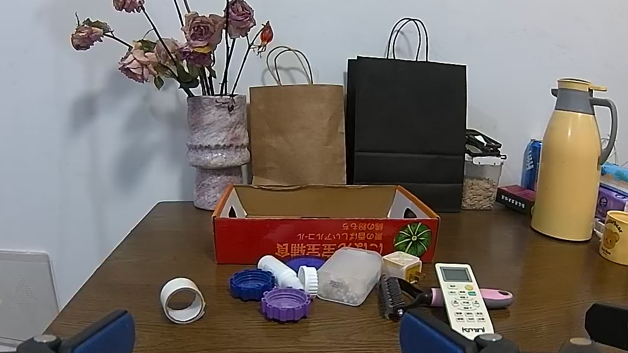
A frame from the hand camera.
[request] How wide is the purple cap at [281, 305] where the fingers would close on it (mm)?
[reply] 52 mm
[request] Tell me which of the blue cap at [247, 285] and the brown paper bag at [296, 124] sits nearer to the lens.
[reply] the blue cap
